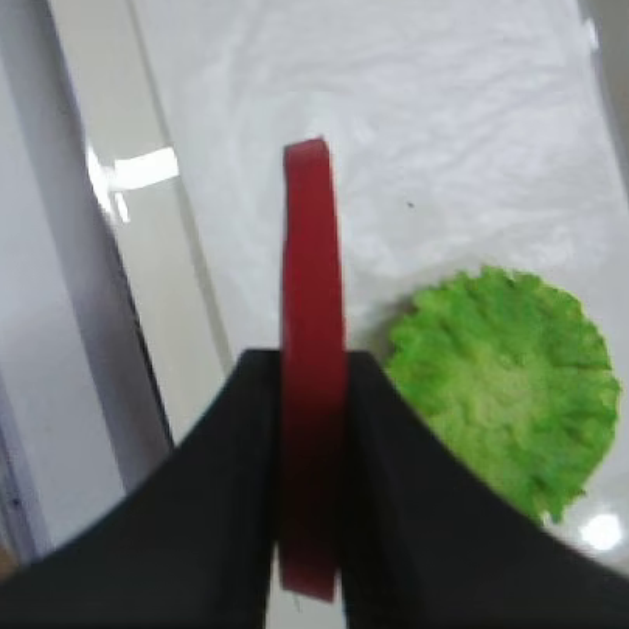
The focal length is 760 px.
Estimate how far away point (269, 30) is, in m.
0.32
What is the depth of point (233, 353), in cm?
31.6
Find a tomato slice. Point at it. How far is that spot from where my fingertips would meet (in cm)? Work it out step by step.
Where the fingertips would meet: pixel (312, 405), depth ≈ 12.1 cm
Tomato slice: pixel (308, 267), depth ≈ 10.9 cm
Ahead = object depth − fingertip depth = 10.9 − 12.1 = -1.2 cm
Right of the fingertips ≈ -0.1 cm
Down from the fingertips ≈ -2.2 cm
Total distance = √(ahead² + right² + down²) = √((-1.2)² + (-0.1)² + (-2.2)²) = 2.5 cm
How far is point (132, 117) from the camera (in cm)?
30.7
